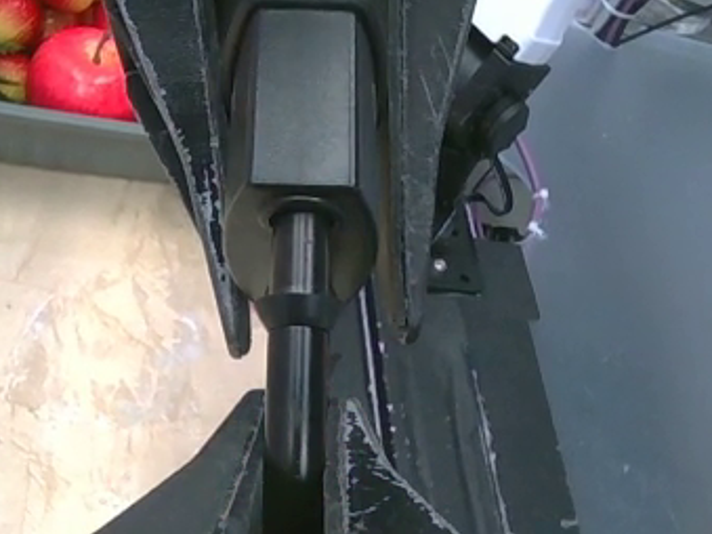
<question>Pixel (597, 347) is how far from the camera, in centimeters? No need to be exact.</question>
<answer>Around 58 cm.</answer>
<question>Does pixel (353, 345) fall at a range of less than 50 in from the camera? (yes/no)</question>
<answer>Yes</answer>
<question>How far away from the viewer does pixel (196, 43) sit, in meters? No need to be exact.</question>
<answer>Its depth is about 0.14 m.</answer>
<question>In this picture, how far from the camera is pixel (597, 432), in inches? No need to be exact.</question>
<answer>About 21 in from the camera.</answer>
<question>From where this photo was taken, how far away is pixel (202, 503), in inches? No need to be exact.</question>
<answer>That's 4 in.</answer>
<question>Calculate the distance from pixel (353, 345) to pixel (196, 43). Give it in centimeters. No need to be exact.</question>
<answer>Approximately 38 cm.</answer>
